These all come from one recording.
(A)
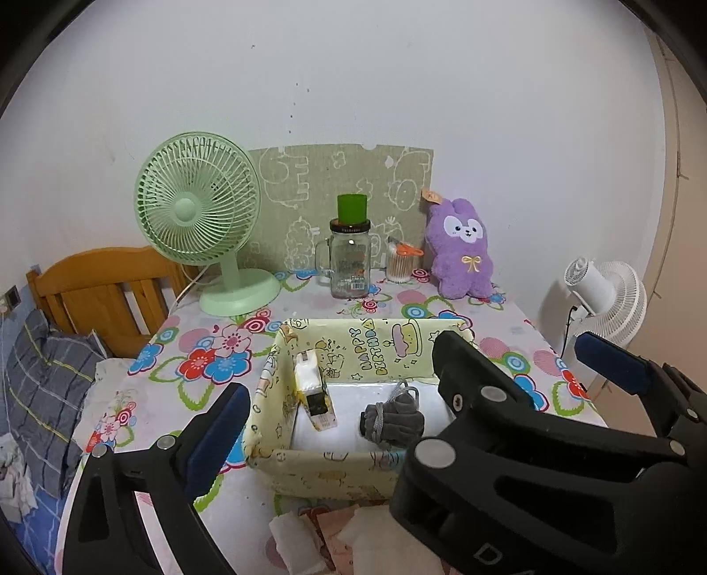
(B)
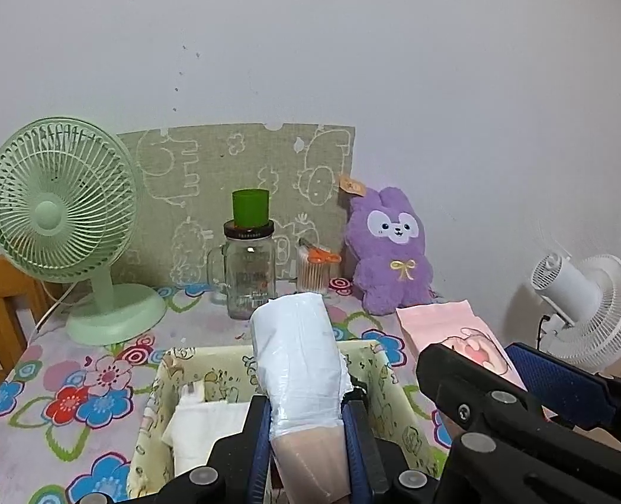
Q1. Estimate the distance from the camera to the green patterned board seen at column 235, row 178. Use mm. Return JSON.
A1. {"result_mm": 604}

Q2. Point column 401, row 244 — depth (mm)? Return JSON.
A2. {"result_mm": 568}

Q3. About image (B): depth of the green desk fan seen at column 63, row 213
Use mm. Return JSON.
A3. {"result_mm": 345}

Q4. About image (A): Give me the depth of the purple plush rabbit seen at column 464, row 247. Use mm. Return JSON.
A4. {"result_mm": 492}

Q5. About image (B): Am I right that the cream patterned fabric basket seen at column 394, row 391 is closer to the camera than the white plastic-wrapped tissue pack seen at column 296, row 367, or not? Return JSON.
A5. {"result": false}

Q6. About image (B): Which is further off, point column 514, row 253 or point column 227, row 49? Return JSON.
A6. {"result": "point column 514, row 253"}

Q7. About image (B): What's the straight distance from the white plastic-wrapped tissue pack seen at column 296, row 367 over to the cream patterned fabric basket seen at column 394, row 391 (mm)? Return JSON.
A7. {"result_mm": 175}

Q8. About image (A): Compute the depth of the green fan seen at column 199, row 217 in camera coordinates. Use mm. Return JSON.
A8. {"result_mm": 321}

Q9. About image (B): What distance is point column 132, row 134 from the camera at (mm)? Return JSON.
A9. {"result_mm": 540}

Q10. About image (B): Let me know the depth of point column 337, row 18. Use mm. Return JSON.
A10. {"result_mm": 534}

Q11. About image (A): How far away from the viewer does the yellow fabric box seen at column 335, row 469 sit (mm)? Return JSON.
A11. {"result_mm": 152}

